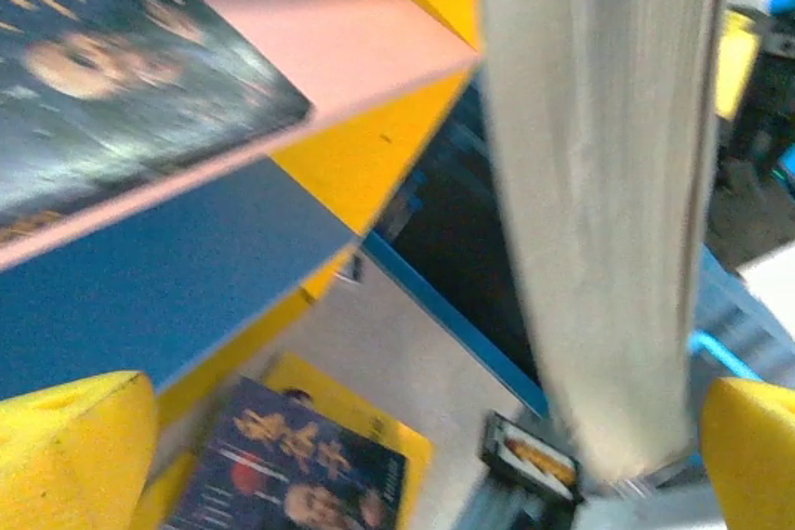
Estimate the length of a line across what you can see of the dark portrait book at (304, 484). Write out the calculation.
Actual span ≈ 21.1 cm
Endpoints: (202, 454), (398, 512)
Span in pixels = √((398 - 202)² + (512 - 454)²) = 204 px
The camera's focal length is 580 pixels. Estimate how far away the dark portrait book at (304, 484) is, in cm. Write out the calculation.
Distance from the camera = focal length · actual span / span in pixels = 580 · 21.1 / 204 = 60.0 cm
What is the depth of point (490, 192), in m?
0.842
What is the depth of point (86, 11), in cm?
26.9
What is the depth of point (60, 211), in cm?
19.8
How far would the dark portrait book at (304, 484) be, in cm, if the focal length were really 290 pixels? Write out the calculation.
Distance from the camera = focal length · actual span / span in pixels = 290 · 21.1 / 204 = 30.0 cm
